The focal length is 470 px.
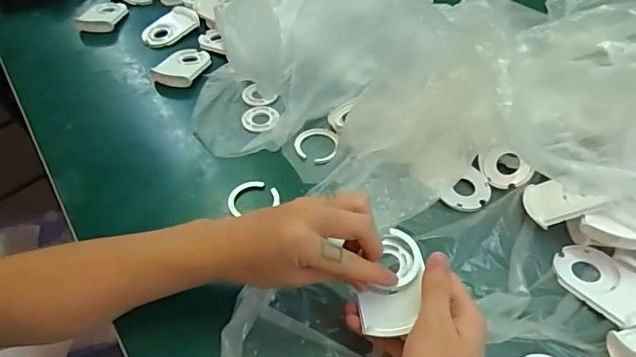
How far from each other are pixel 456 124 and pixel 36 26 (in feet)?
2.121

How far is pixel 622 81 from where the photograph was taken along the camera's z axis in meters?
0.480

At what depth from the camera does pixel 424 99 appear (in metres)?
0.467

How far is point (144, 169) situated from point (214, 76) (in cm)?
14.5

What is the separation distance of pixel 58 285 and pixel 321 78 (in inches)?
13.62

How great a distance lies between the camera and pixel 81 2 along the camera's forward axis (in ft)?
2.550

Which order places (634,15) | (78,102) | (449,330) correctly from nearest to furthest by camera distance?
(449,330) < (634,15) < (78,102)

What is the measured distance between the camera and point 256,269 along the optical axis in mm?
347

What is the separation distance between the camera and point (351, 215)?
0.344 meters

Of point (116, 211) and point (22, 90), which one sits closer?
point (116, 211)

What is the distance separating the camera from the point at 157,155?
21.15 inches

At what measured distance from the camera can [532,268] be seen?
0.426 metres

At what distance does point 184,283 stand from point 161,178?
0.179 m

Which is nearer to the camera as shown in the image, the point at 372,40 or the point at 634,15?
the point at 634,15

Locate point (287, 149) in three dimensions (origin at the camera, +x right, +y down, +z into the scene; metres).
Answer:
(-0.034, -0.032, 0.530)

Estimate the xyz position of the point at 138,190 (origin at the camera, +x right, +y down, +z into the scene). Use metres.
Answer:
(-0.190, 0.012, 0.500)

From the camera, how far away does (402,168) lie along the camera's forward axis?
0.475m

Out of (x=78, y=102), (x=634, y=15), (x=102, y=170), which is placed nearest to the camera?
(x=634, y=15)

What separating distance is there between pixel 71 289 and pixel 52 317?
29mm

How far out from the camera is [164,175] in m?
0.514

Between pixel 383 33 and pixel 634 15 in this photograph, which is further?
pixel 383 33

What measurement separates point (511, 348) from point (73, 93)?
582mm

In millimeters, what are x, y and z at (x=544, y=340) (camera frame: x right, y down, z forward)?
(179, 128, 374)
